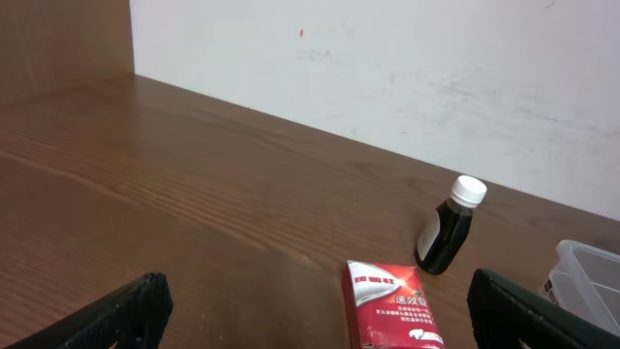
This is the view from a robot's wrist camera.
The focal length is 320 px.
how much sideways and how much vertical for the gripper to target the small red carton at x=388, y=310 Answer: right: 0.063 m, down: 0.138 m
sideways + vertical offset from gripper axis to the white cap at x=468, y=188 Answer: right: 0.154 m, down: 0.075 m
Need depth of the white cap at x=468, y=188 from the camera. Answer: 0.308 m
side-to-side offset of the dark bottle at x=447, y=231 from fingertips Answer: right: 0.141 m
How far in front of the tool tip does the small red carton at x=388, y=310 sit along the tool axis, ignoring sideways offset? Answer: 0.109 m
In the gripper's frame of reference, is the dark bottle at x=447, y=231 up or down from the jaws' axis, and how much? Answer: down: 0.125 m
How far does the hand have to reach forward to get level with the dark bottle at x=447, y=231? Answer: 0.199 m
